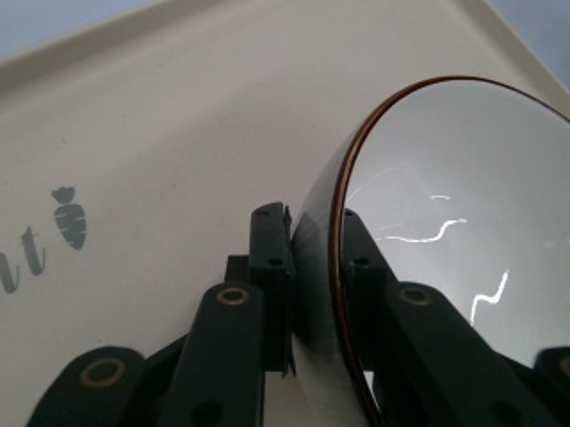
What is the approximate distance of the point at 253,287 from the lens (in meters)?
0.07

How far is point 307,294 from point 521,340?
100 millimetres

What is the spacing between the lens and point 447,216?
0.14 m

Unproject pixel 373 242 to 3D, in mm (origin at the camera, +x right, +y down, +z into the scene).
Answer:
(18, 6, 83)

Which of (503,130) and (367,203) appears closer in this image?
(503,130)

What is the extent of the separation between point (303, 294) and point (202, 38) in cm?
12.1

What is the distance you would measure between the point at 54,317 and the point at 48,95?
0.07 m

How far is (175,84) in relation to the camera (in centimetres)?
14.3

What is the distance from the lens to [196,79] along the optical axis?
14.8cm

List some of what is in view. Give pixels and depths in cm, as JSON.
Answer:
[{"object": "tray", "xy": [152, 134], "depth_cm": 13.3}, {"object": "bowl", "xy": [488, 241], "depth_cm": 13.3}]

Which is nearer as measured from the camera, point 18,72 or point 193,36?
point 18,72

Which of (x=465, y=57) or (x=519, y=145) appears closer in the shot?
(x=519, y=145)

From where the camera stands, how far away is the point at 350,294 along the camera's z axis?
74 millimetres

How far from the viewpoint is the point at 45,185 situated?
113 mm

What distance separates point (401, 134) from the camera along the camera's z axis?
10.8 centimetres

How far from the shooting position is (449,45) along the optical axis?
0.23 meters

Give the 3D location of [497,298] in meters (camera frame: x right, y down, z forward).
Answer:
(0.074, 0.029, 0.138)
